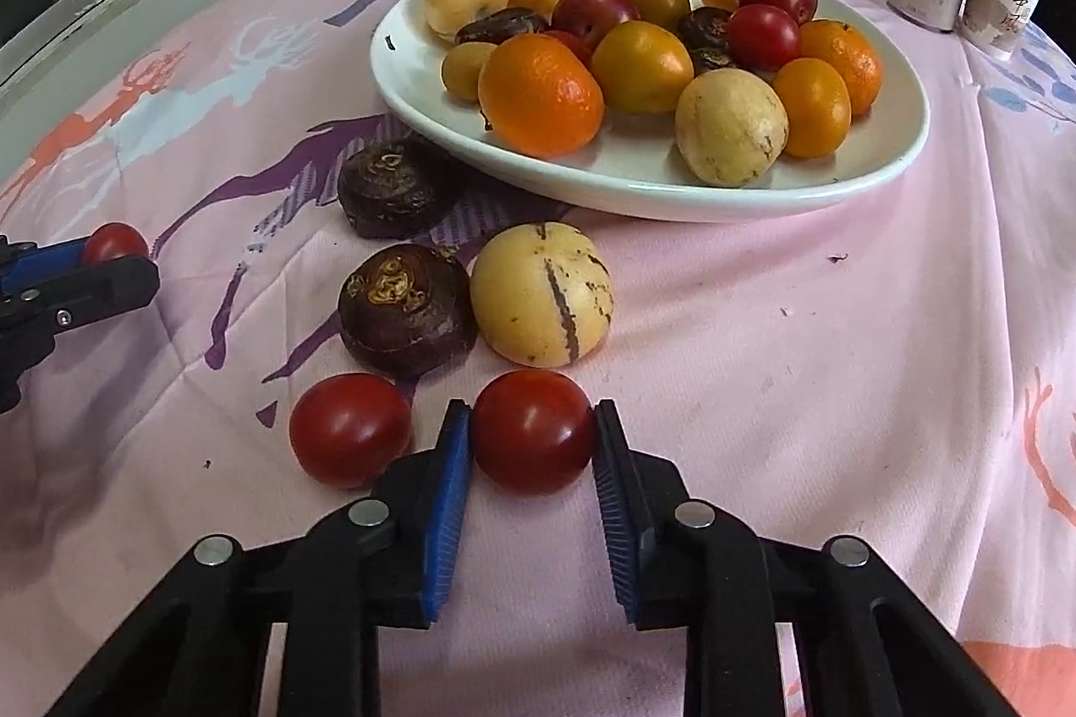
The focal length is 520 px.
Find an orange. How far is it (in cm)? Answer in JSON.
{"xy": [541, 103], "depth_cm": 16.1}
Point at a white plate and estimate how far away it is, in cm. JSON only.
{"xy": [645, 167], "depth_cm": 18.5}
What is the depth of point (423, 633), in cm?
10.3
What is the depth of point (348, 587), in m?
0.061
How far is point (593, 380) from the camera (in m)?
0.143
